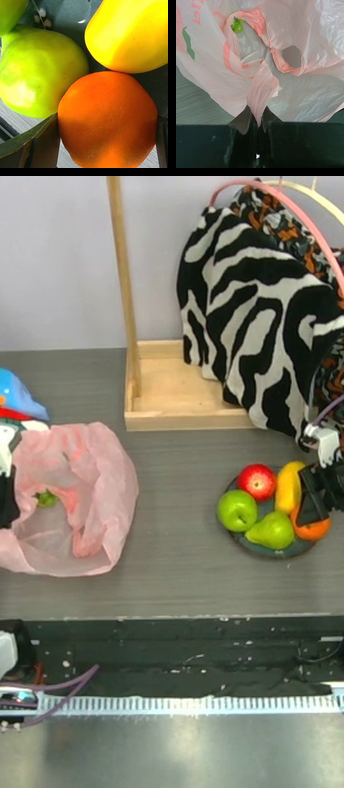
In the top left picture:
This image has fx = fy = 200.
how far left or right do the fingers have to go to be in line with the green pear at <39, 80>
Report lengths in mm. left 50 millimeters
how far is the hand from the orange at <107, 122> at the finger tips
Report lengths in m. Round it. 0.03 meters
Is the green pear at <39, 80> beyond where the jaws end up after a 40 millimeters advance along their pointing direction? no
